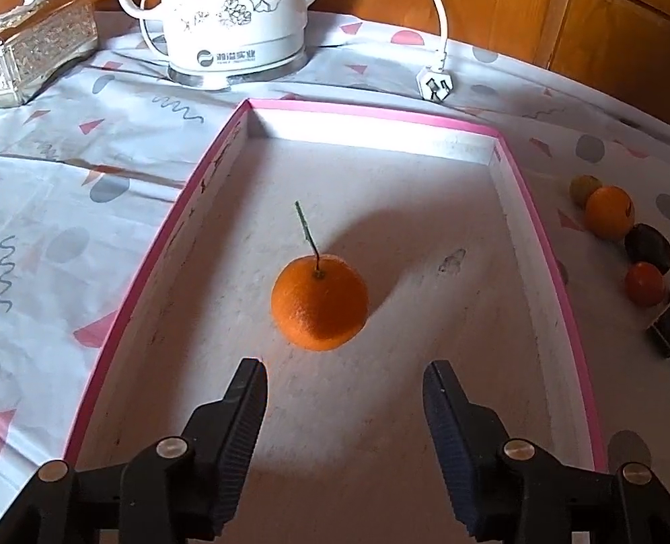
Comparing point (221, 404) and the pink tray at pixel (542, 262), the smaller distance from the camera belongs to point (221, 404).
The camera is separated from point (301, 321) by 16.2 cm.
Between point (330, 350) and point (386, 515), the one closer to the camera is point (386, 515).
